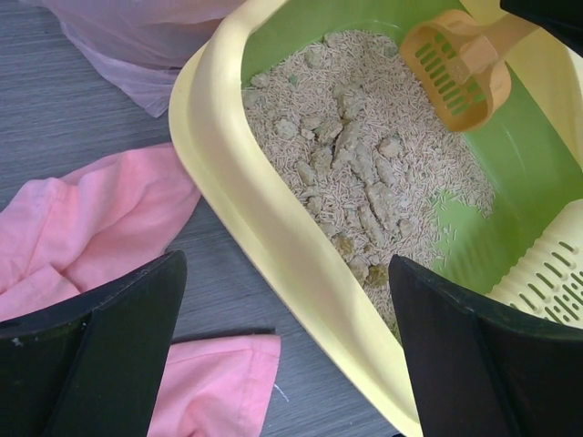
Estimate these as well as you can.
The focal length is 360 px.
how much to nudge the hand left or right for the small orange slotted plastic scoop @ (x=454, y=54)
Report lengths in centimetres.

right by 13.5

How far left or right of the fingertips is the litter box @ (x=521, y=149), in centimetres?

right by 22.4

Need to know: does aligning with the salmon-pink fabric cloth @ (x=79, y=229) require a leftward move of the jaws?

Yes

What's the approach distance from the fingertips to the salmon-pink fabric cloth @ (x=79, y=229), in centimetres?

7.9

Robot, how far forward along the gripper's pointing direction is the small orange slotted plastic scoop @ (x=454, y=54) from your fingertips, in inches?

8.2

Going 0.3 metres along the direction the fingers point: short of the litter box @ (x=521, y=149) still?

No

